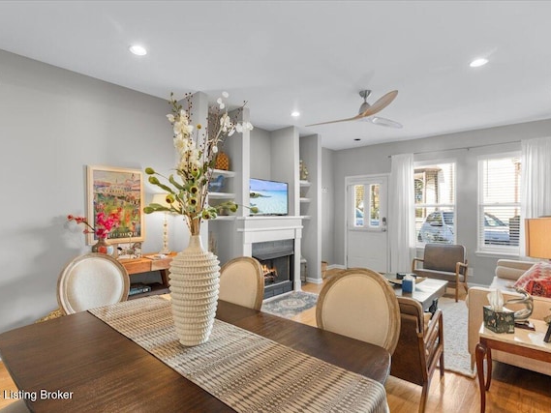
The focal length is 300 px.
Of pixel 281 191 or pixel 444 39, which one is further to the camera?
pixel 281 191

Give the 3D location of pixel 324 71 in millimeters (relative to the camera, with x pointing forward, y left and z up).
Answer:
(3045, -493, 1353)

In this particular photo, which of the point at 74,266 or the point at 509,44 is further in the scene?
the point at 509,44

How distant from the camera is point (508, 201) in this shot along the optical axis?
16.1 ft

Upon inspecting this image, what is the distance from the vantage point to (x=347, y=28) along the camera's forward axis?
7.69 ft

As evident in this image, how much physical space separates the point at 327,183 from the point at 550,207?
370cm

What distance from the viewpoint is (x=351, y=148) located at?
671 cm

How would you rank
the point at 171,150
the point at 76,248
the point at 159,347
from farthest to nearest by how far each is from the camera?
1. the point at 171,150
2. the point at 76,248
3. the point at 159,347

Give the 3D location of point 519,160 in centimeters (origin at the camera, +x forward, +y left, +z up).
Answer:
(481, -384, 73)

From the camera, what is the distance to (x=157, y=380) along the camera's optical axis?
3.15 feet

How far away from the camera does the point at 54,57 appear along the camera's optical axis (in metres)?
2.78

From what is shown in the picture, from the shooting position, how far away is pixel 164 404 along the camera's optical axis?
0.84m

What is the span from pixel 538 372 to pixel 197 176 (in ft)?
9.57

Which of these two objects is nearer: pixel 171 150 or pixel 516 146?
pixel 171 150

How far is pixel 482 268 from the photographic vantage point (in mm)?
5095

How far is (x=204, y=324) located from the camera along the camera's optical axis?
1.22 metres

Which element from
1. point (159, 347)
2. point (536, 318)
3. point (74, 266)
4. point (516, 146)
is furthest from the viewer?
point (516, 146)

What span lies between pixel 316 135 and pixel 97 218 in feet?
12.5

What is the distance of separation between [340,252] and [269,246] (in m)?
2.77

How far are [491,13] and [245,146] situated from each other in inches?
114

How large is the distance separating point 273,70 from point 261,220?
2060 millimetres

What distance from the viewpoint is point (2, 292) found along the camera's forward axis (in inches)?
105

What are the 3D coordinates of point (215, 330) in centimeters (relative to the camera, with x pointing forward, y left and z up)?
(137, 27, -56)
